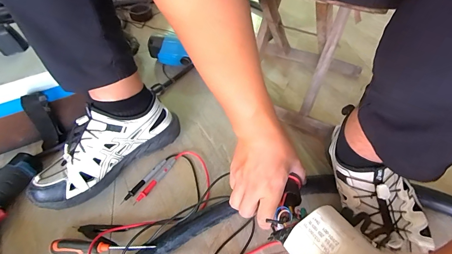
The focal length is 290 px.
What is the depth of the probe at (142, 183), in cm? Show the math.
Opposite edges: (120, 204), (165, 159)
Real size ~ 11.5 cm
Size in the image = sqrt((165 - 120)**2 + (204 - 159)**2) = 64 px
Distance from the camera = focal length * real size / size in the image = 290 * 11.5 / 64 = 52.1 cm
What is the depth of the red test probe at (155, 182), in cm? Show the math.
Opposite edges: (175, 157), (135, 203)
Real size ~ 10.9 cm
Size in the image = sqrt((175 - 135)**2 + (203 - 157)**2) = 61 px
Distance from the camera = focal length * real size / size in the image = 290 * 10.9 / 61 = 51.8 cm
